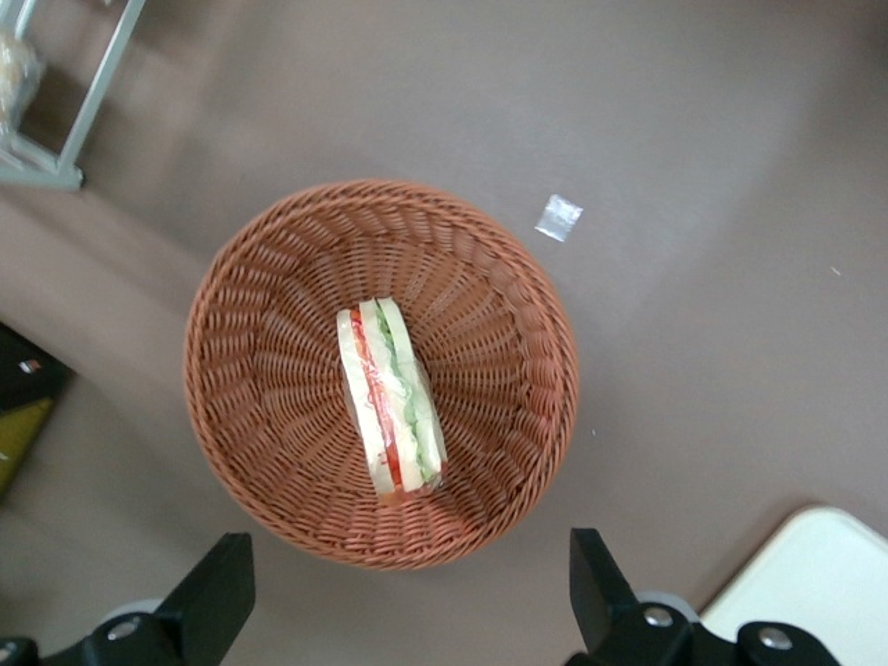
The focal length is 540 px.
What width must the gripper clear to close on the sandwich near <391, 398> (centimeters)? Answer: Close to 5.3 centimeters.
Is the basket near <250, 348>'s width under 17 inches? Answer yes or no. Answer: yes
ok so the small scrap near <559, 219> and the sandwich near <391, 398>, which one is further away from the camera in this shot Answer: The small scrap is farther.
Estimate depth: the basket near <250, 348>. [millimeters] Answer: 440 millimeters or so.
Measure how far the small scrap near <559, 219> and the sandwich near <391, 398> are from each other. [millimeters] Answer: Best guess: 192 millimeters.
